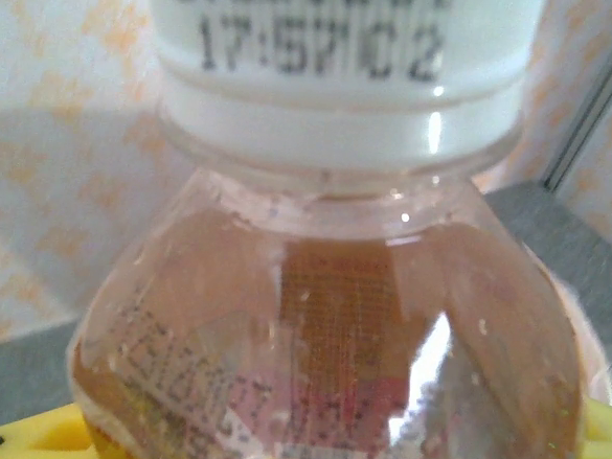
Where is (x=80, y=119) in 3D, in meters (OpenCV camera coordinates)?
(-0.241, -0.117, 0.440)

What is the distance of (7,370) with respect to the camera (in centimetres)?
57.6

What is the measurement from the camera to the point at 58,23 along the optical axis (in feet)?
1.235

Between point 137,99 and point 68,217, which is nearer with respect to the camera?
point 137,99

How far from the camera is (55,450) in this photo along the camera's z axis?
6.2 cm

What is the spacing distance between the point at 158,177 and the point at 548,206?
0.742 m

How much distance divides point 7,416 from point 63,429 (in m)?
0.618

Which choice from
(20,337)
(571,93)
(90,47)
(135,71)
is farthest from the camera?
(571,93)

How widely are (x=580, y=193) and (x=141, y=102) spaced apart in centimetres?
85.8

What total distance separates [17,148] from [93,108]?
0.091m

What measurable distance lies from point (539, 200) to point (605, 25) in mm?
323

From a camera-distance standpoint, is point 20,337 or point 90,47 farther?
point 20,337

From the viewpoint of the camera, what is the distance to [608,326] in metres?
0.634

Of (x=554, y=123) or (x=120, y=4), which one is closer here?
(x=120, y=4)

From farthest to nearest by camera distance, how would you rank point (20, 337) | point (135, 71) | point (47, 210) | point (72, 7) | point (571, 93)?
point (571, 93) > point (20, 337) > point (47, 210) > point (135, 71) > point (72, 7)

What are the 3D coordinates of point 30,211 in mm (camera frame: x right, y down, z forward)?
(-326, -21, 488)

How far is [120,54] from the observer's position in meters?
0.413

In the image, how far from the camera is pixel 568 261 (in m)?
0.723

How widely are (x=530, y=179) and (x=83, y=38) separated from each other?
0.856m

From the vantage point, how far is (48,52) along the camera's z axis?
1.275 feet

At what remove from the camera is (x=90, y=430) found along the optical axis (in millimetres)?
71

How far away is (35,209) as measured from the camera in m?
0.488

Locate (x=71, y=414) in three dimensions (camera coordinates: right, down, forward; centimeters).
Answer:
(-4.1, 3.3, 7.2)
